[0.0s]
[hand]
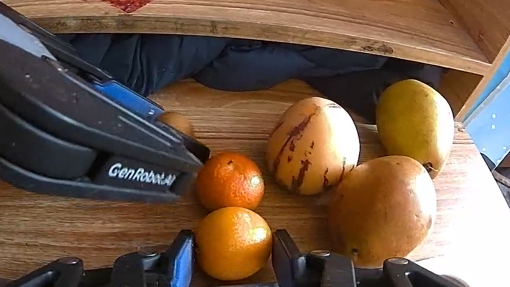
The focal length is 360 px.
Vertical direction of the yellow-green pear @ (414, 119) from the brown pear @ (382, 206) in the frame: up
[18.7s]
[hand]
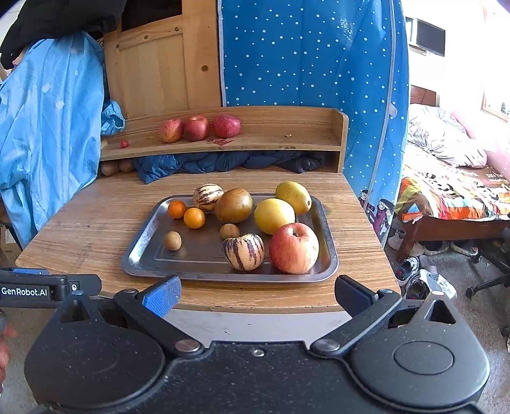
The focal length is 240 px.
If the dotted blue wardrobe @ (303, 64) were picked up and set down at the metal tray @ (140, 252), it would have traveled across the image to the left.
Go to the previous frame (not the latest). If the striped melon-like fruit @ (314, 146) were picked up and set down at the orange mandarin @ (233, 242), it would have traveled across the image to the left.
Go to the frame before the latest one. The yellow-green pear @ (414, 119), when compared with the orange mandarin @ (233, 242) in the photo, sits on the right.
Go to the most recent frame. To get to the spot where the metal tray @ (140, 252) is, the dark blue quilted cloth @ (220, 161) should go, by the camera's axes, 93 mm to the left, 189 mm down and 215 mm back.
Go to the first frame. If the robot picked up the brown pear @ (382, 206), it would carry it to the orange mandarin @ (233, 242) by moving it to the left in the frame.
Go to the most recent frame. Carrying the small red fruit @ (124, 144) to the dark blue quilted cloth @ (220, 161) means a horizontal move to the right in the frame.
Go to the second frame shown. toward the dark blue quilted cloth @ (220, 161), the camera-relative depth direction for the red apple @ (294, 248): farther
